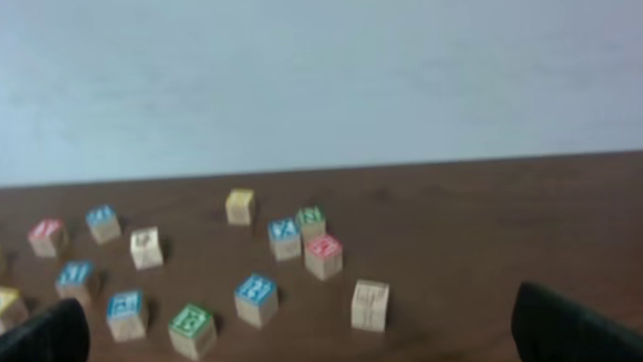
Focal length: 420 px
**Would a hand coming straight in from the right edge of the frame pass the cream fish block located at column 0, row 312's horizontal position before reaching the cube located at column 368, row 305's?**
no

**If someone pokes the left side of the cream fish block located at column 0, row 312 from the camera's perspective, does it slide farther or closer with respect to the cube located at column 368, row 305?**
closer

